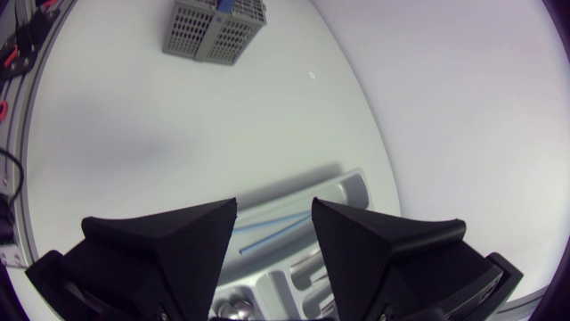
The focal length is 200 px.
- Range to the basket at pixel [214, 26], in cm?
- ~24.9 cm
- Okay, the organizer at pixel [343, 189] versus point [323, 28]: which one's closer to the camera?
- The organizer at pixel [343, 189]
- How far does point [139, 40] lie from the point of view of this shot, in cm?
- ~26.1 cm
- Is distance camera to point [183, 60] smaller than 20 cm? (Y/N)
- N
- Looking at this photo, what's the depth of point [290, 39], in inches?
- ~20.1 in
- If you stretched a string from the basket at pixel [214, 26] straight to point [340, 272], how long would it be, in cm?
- ~31.8 cm
